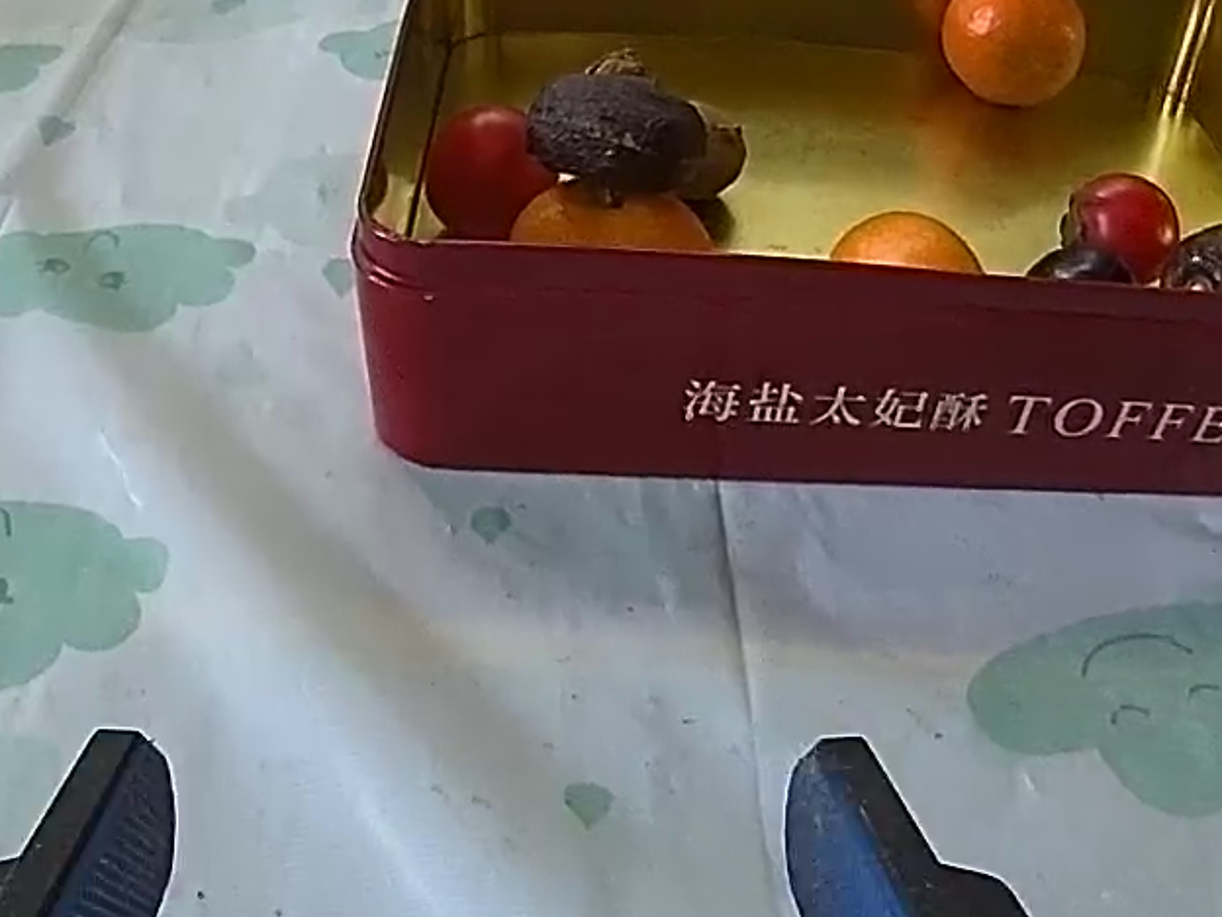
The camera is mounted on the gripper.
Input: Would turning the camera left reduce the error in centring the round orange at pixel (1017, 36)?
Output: no
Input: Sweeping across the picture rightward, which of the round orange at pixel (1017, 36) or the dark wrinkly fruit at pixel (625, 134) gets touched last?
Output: the round orange
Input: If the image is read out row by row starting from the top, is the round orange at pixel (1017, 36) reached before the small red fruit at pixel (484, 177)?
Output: yes
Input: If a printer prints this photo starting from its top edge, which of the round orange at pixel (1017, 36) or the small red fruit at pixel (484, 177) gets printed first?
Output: the round orange
